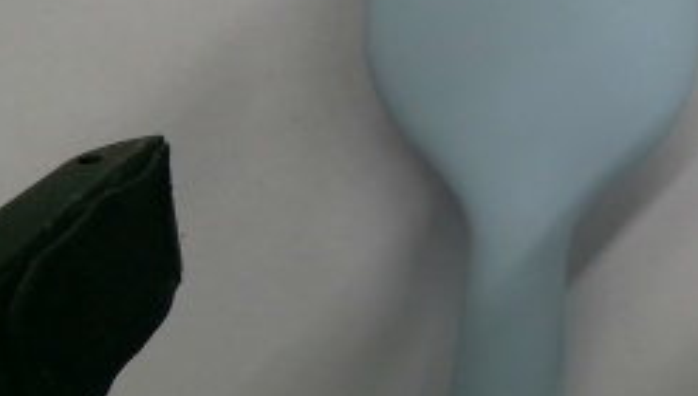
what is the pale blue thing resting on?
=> a plain light grey surface
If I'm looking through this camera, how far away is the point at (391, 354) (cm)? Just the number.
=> 15
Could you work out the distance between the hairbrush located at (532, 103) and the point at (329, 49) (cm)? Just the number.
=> 6
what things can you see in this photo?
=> a pale blue paddle-shaped object, a black gripper finger, a plain light surface
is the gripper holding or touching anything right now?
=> no, the visible black finger isn't holding or touching anything in view.
